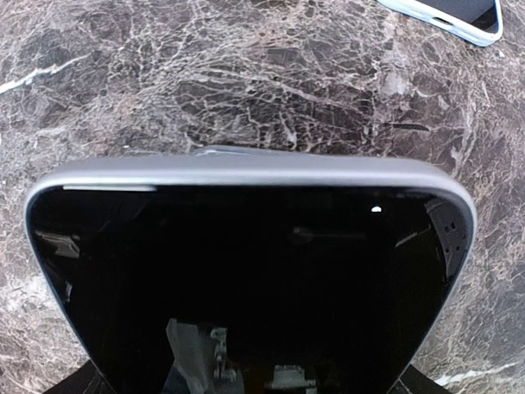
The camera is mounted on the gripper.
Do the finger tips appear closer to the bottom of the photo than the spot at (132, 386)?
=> no
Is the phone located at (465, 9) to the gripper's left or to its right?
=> right
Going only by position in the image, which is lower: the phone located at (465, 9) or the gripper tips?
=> the gripper tips
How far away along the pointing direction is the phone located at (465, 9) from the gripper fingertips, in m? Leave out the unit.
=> 0.062
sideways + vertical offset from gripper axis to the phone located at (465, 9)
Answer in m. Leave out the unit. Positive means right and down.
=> (0.104, -0.124)
